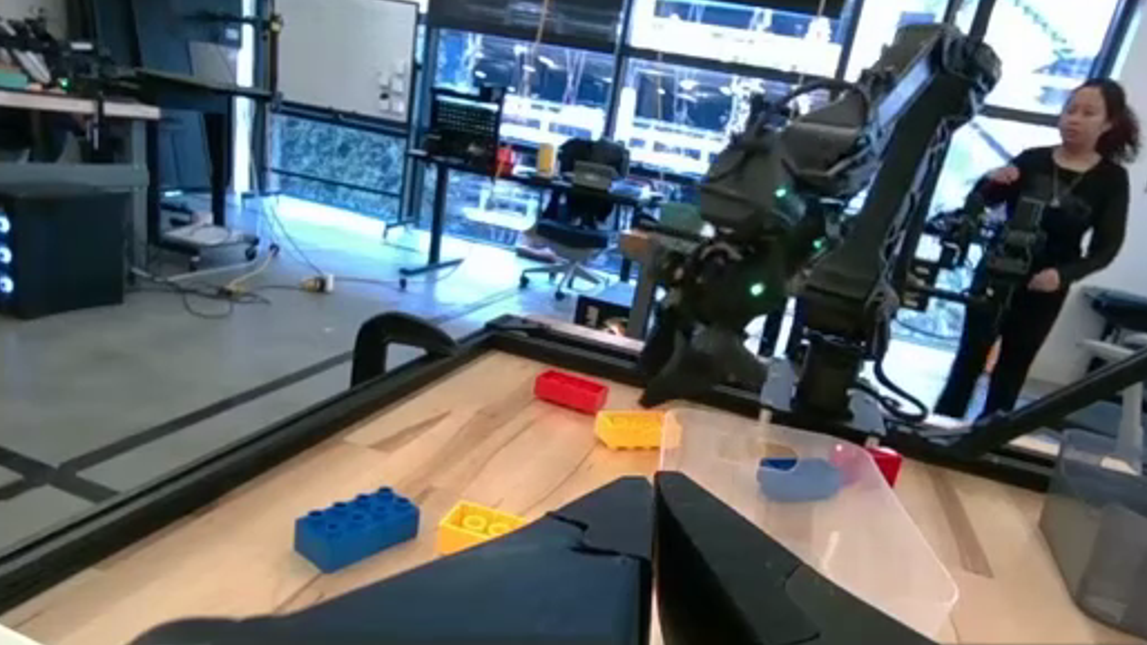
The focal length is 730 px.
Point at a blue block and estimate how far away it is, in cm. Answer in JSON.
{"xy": [364, 525], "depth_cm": 41.3}
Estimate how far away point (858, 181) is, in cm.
56.8
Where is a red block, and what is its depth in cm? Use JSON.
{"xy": [563, 387], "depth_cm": 69.8}
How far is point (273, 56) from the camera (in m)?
4.196
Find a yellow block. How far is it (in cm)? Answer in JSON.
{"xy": [628, 429], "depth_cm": 63.5}
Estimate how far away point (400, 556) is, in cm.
42.2
